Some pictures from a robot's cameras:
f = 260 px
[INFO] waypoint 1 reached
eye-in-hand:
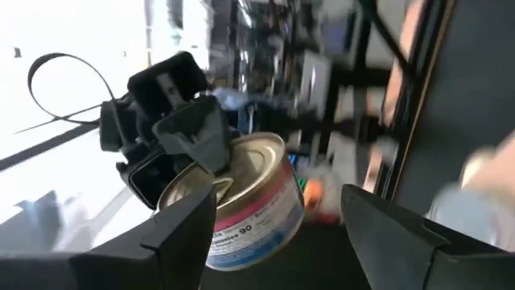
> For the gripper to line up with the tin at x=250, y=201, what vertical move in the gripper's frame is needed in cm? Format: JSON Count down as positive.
{"down_cm": 1.5}
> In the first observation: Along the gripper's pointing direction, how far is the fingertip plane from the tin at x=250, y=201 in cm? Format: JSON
{"answer_cm": 1.8}
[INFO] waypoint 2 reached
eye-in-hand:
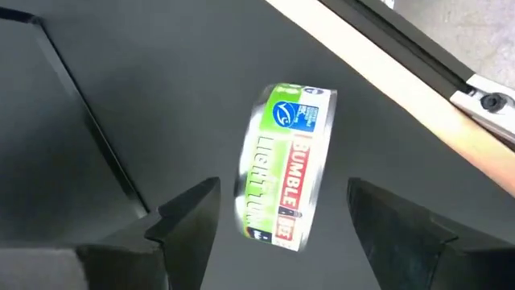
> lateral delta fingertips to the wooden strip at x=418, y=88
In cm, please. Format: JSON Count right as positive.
{"right_cm": 8.8}
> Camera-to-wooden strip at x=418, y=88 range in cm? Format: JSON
{"answer_cm": 16.1}
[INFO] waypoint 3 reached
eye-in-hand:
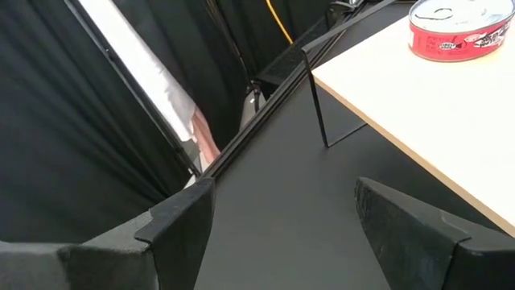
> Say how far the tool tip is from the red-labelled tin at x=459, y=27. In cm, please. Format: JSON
{"answer_cm": 24.9}
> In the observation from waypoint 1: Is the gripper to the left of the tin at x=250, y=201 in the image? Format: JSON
{"answer": false}
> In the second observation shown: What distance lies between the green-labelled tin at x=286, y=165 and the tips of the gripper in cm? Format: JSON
{"answer_cm": 1.3}
